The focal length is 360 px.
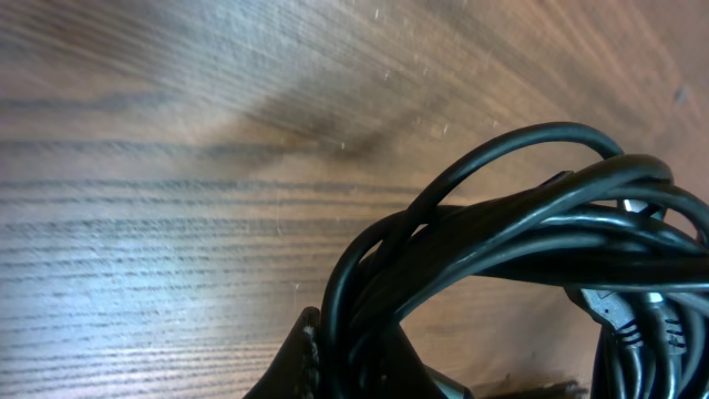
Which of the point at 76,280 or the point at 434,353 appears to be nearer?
the point at 76,280

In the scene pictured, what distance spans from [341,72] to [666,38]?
30.3cm

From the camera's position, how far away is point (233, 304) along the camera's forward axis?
18.9 cm

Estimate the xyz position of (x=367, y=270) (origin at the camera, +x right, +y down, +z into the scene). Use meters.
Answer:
(0.003, 0.017, 0.086)

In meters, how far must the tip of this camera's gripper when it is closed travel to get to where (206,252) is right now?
0.10

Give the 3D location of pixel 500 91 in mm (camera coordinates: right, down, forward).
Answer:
(91, -69, 227)

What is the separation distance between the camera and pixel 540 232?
0.08 meters

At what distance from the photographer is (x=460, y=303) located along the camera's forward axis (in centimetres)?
29.0

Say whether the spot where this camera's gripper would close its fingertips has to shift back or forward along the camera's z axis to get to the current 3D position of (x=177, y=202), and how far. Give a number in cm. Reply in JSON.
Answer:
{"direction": "forward", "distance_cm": 6.2}

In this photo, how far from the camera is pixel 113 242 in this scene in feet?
0.49

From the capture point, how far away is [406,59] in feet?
0.61

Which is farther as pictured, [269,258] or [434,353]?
[434,353]

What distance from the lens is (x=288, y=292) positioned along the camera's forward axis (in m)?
0.20

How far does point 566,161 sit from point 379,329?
0.911 feet

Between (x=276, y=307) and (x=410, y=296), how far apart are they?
144 mm

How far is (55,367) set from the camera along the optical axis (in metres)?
0.16

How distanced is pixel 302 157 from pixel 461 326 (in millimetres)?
213

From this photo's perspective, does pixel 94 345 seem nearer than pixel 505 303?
Yes

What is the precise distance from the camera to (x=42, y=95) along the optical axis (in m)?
0.12

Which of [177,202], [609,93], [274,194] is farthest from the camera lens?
[609,93]

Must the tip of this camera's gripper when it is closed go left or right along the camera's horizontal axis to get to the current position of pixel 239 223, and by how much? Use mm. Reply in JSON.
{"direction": "left", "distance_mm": 55}

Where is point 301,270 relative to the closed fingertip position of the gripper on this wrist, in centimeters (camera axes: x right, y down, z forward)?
(-2.9, 0.6, 10.7)

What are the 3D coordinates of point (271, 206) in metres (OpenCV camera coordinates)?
(-0.042, 0.003, 0.179)

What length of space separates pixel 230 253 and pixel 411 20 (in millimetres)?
147

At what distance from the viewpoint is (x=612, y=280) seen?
0.264 ft

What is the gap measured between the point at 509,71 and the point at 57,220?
245 mm

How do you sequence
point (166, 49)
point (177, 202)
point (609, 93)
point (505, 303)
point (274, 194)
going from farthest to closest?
point (505, 303)
point (609, 93)
point (274, 194)
point (177, 202)
point (166, 49)
